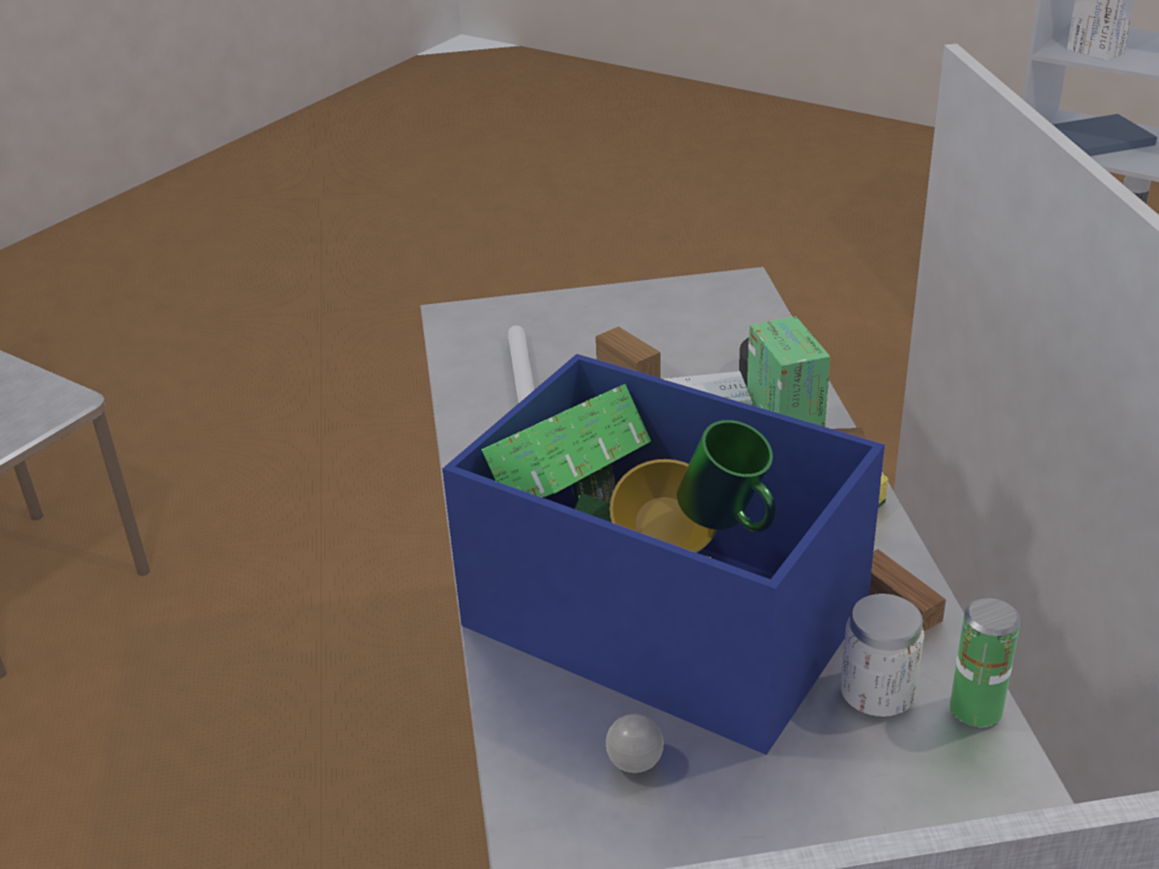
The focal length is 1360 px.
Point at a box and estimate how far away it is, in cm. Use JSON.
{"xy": [569, 444], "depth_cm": 144.3}
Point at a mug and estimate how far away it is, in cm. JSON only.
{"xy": [721, 488], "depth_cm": 136.8}
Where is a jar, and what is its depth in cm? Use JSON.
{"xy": [882, 655], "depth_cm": 134.7}
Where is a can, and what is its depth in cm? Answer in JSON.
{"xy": [984, 661], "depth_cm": 132.7}
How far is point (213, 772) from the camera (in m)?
2.559
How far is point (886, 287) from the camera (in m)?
3.985
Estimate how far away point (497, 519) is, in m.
1.406
